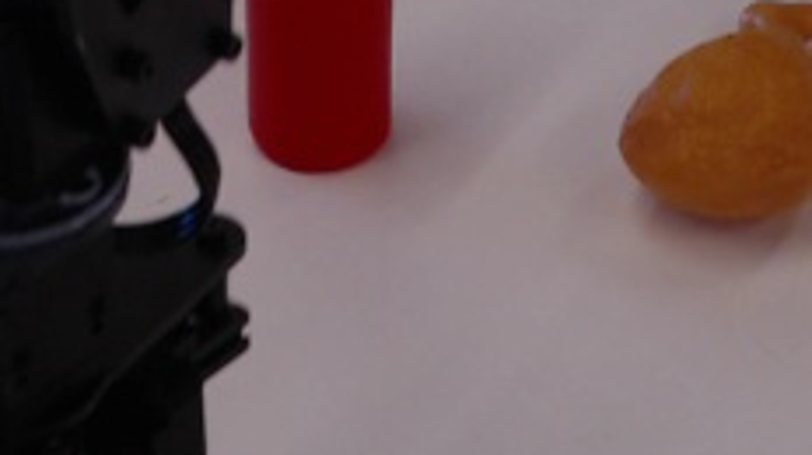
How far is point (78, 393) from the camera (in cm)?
34.6
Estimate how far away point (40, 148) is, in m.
0.299
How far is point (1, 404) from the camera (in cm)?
33.1
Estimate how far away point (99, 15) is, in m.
0.283
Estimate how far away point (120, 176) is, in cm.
31.4
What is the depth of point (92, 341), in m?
0.342
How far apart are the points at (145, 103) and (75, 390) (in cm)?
6.0
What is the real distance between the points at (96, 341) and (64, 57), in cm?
6.9
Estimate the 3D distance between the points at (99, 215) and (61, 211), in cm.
0.6
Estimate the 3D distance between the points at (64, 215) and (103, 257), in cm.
2.5
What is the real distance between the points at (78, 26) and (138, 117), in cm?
2.6
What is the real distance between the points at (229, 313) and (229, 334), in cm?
0.5
